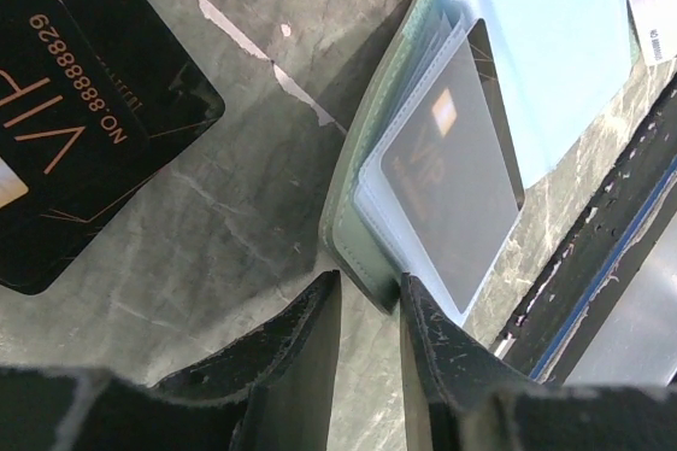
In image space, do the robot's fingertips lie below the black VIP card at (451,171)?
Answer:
Yes
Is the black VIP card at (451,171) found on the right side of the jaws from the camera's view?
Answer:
Yes
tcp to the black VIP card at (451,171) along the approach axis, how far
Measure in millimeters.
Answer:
27 mm
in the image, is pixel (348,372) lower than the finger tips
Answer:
Yes
